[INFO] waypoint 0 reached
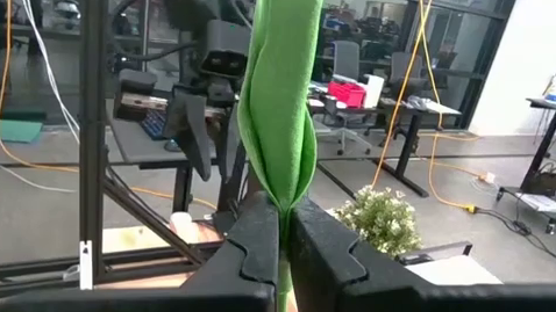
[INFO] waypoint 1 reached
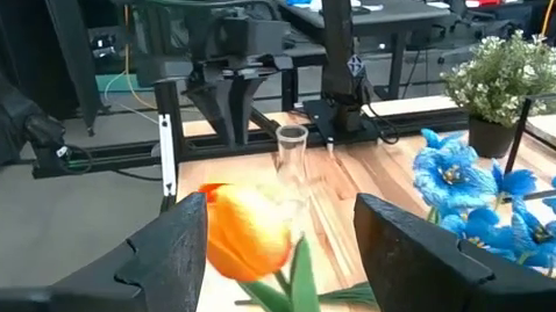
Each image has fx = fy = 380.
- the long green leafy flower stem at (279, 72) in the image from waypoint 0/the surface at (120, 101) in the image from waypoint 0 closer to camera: long green leafy flower stem at (279, 72) in the image from waypoint 0
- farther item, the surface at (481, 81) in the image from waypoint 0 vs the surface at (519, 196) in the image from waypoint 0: surface at (481, 81) in the image from waypoint 0
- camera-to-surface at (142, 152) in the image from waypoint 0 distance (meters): 1.17
